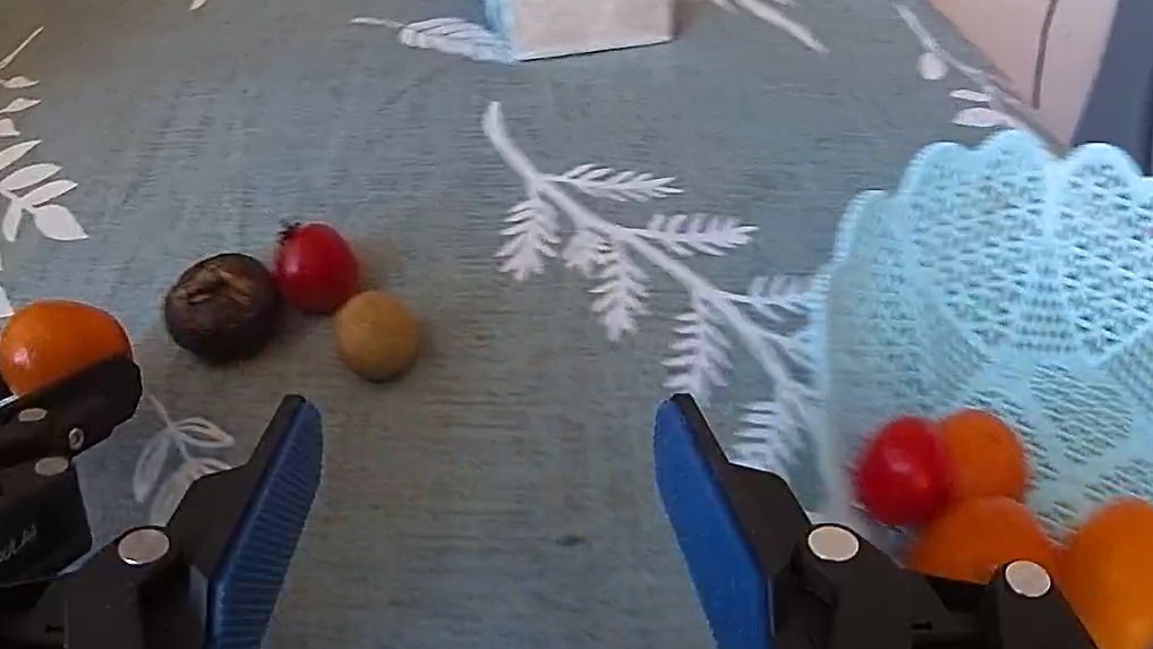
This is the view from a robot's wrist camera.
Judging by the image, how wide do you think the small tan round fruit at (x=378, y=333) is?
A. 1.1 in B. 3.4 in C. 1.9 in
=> A.
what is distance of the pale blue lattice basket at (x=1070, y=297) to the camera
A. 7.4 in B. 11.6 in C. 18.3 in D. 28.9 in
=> A.
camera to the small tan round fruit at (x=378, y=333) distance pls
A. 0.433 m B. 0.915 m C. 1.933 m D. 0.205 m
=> D.
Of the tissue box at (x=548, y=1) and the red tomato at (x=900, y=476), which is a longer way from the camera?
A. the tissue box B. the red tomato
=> A.
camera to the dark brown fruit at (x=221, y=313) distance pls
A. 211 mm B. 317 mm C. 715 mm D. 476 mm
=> A.
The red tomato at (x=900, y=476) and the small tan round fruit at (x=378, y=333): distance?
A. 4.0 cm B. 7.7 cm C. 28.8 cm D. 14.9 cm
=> D.
